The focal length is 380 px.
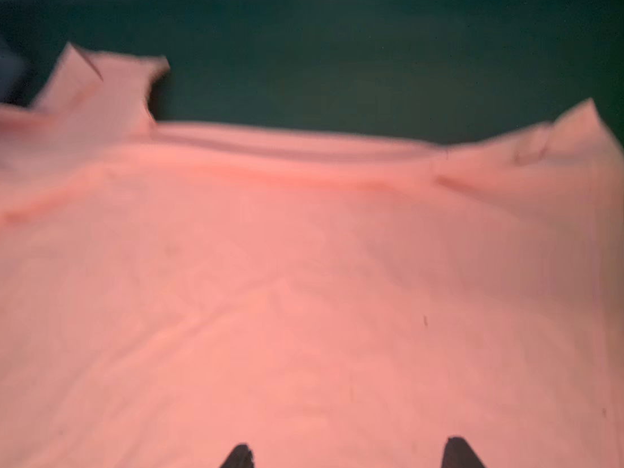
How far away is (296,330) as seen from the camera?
0.915 feet

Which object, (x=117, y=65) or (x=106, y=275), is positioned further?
(x=117, y=65)

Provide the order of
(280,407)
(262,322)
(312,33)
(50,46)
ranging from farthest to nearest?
(50,46) > (312,33) > (262,322) > (280,407)

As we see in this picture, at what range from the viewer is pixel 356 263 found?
0.288m

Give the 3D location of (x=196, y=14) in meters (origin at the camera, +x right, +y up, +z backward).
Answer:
(-0.122, 0.219, -0.431)

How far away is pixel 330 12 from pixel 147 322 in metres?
0.321

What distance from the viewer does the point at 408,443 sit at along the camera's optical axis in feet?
0.771

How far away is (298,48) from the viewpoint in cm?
38.2

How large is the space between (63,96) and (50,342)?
23.9cm

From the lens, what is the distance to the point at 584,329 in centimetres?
23.5

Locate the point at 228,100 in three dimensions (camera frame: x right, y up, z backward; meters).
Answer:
(-0.077, 0.118, -0.377)

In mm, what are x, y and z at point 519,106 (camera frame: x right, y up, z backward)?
(171, 98, -307)

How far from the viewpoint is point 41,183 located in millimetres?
370

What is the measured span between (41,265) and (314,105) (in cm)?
27.5

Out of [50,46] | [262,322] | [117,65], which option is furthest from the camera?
[50,46]

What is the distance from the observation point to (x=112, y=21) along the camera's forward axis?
0.456 m

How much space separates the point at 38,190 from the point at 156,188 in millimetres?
111

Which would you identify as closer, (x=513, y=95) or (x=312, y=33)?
(x=513, y=95)

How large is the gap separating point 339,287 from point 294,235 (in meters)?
0.055

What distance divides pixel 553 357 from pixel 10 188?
0.460 metres

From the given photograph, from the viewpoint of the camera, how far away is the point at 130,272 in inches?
12.96

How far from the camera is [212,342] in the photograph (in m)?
0.290
